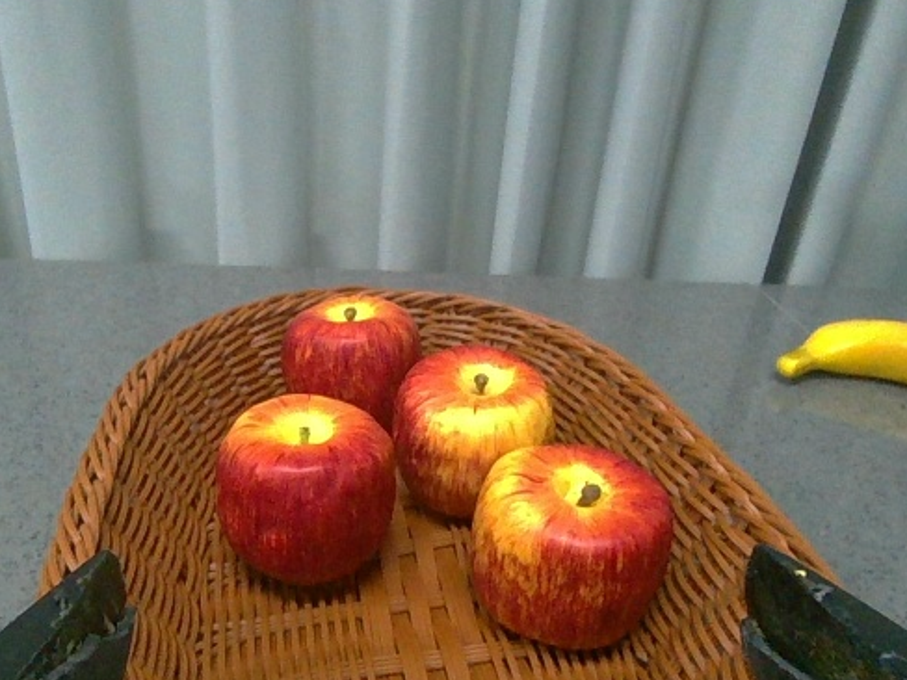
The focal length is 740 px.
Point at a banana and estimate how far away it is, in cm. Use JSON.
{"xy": [881, 350], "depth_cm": 47.6}
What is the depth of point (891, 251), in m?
0.662
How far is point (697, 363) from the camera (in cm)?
50.9
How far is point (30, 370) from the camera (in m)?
0.475
